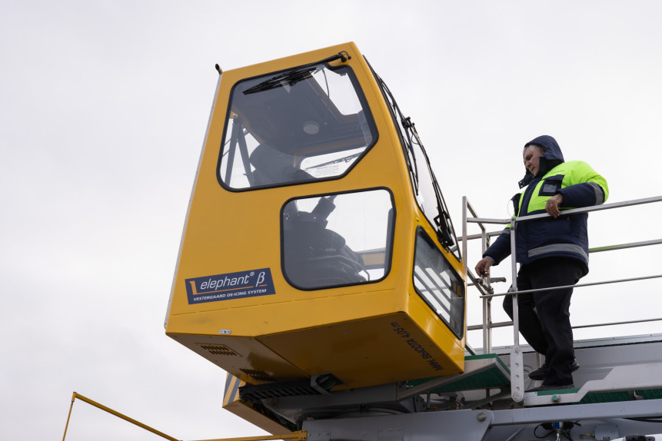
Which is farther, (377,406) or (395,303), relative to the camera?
(377,406)

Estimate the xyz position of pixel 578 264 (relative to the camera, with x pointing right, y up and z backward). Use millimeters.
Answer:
(1750, -312, -5501)

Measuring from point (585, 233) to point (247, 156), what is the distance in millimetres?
2500

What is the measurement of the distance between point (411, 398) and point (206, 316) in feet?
5.18

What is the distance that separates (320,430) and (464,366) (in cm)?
112

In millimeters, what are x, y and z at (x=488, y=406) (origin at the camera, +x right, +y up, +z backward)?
(1175, -1392, -5815)

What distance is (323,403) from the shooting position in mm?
5619

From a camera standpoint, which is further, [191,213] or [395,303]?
[191,213]

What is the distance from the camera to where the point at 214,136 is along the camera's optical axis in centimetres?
587

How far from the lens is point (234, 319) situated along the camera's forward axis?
16.4 ft

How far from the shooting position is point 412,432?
523cm

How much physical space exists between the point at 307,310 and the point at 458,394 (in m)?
1.76

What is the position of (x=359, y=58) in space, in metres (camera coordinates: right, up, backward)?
(0.20, 1.15, -5.67)

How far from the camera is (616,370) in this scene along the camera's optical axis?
4.92m

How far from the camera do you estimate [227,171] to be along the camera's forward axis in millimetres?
5626

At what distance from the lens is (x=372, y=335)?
4846 millimetres

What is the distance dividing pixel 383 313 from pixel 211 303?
1.18m

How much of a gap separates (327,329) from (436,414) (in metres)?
1.04

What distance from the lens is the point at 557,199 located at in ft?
18.0

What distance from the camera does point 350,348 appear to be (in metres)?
5.01
